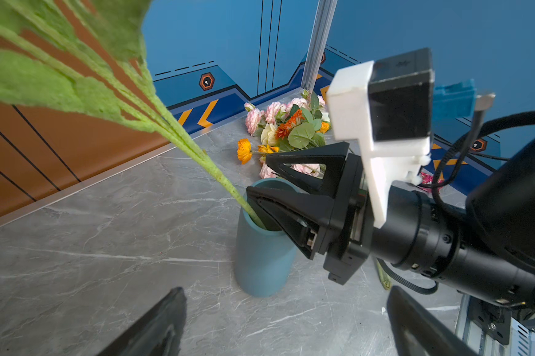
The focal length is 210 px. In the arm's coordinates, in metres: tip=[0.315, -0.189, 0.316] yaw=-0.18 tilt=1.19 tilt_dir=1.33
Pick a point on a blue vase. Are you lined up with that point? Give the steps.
Blue vase: pixel (265, 248)
Spot straight below the gripper: (253, 351)
Gap right in the picture ≈ -0.003 m
Gap up in the picture ≈ 0.075 m
Picture right, in the arm's axes = (cos(yaw), sin(yaw)) = (cos(-0.18), sin(-0.18)) = (0.984, -0.179)
Picture up, in the arm's axes = (-sin(yaw), cos(yaw)) = (0.179, 0.984)
Move = gap right * picture right + gap up * picture up = -0.003 * (0.984, -0.179) + 0.075 * (0.179, 0.984) = (0.010, 0.074) m
Goal = tip + move = (0.315, -0.189) + (0.010, 0.074) = (0.325, -0.115) m
Distance to move = sqrt(0.010^2 + 0.074^2) = 0.075 m
Lined up (within 0.02 m)? 0.075 >= 0.02, so no
